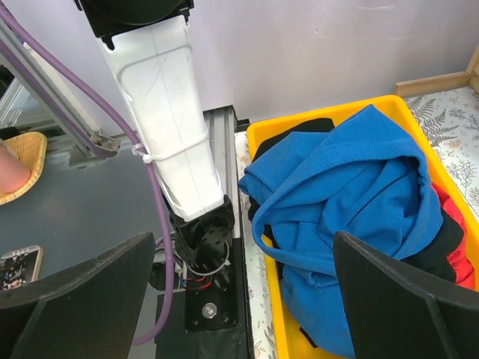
In order to align with the red garment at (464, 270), should the arm translate left or right? -> right
How far in front of the end effector tip, along its axis, is the red garment? Round it. -> roughly 0.08 m
